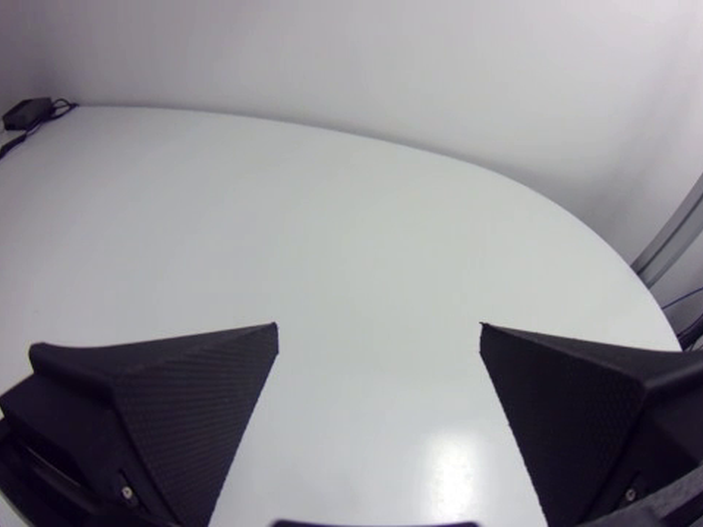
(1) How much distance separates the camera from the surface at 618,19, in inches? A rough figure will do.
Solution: approx. 13 inches
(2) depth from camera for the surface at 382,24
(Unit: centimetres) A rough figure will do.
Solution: approx. 48 centimetres
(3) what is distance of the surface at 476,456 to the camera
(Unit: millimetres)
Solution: approx. 283 millimetres
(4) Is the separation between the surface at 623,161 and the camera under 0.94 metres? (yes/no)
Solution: yes
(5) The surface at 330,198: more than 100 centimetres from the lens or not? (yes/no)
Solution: no
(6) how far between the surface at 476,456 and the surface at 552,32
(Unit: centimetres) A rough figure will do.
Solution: approx. 67 centimetres
